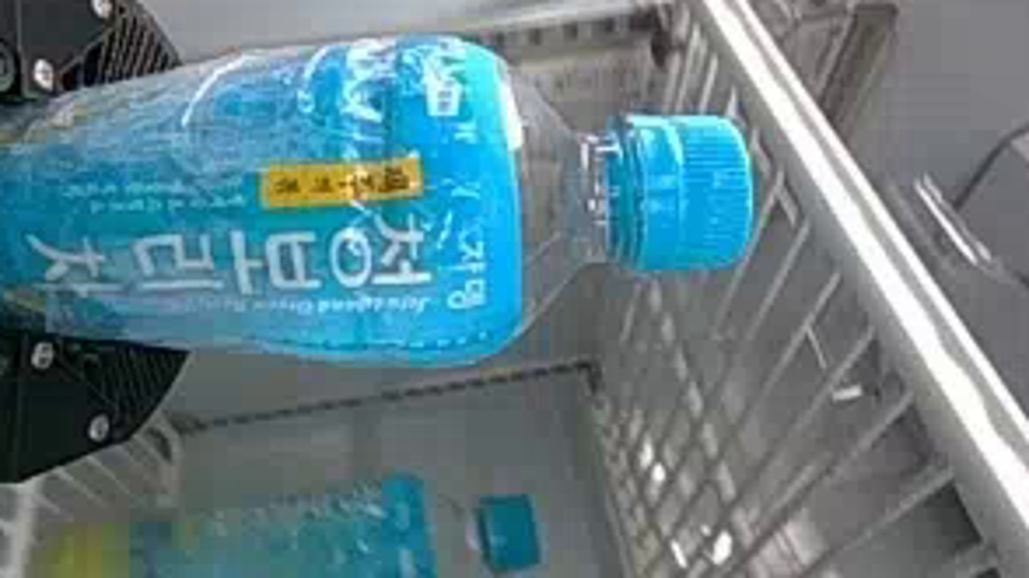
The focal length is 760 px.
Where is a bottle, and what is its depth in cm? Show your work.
Position in the image: (369, 558)
Edges: (33, 553), (540, 553)
Span in the image = 540 − 33 = 507 px
True span ≈ 20.3 cm
Depth = focal length × true span ÷ span in the image = 760 × 20.3 ÷ 507 = 30.4 cm
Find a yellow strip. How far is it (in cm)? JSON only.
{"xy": [295, 187], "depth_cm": 10.2}
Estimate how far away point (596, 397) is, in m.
0.495
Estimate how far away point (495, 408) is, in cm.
51.0
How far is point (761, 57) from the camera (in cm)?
21.4
